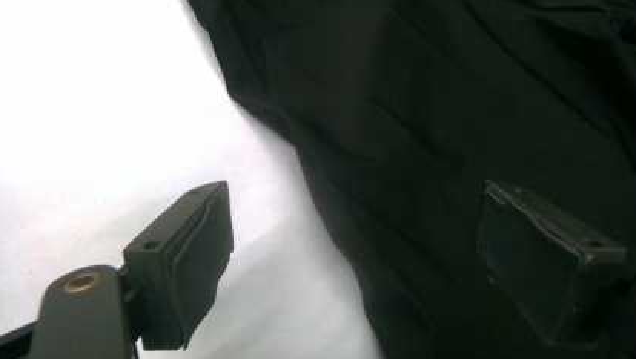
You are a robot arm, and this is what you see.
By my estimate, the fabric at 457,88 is 7.1 inches from the camera.
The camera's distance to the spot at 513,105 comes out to 7.0 inches.
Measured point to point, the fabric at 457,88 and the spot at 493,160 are 1.8 inches apart.
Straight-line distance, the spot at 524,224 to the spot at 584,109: 6.0 inches.
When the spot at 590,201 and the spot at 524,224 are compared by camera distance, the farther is the spot at 590,201.
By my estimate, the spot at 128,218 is 5.1 inches from the camera.
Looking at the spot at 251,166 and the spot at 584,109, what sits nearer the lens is the spot at 251,166.
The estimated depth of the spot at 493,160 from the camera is 6.4 inches.
